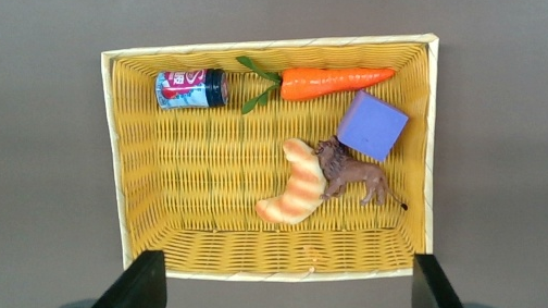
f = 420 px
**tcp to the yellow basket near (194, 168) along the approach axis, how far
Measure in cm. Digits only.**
39.8

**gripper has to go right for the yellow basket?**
no

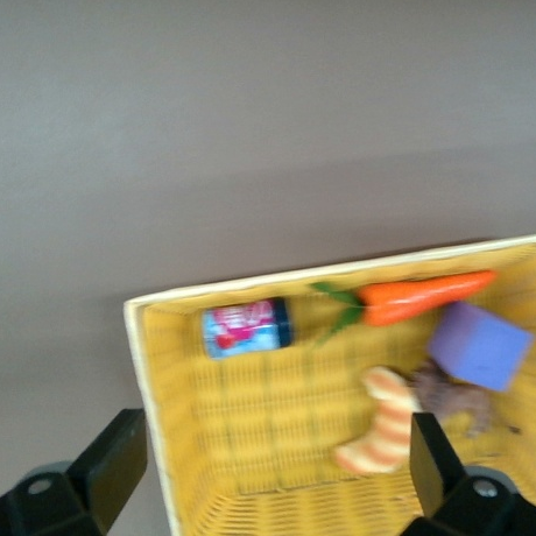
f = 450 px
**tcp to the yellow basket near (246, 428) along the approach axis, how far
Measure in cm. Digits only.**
29.2

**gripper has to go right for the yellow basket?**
no

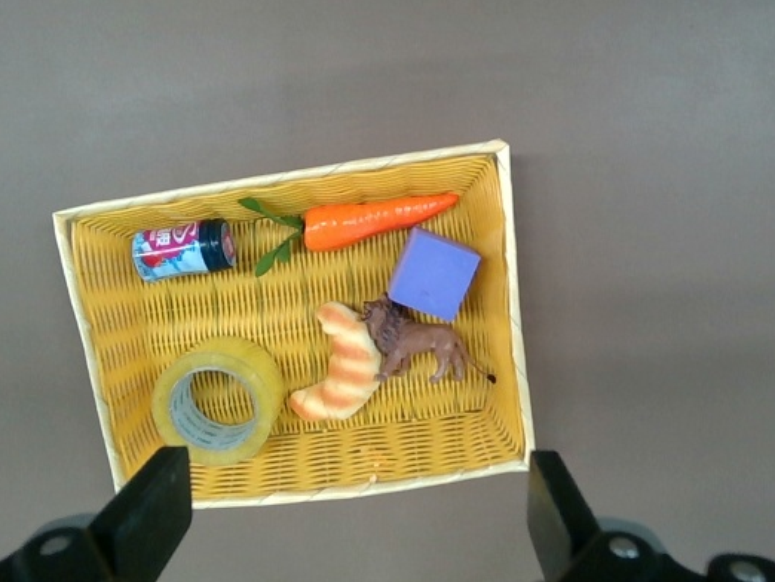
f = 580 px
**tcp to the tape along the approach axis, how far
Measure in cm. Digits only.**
35.7

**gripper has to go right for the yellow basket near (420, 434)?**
yes

